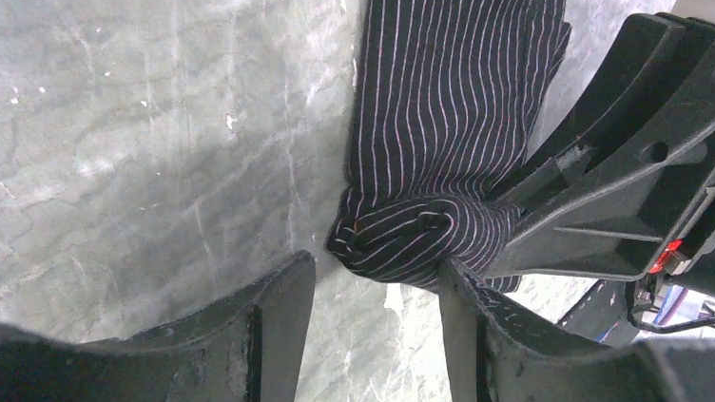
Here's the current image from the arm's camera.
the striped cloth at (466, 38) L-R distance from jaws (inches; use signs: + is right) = +1.4
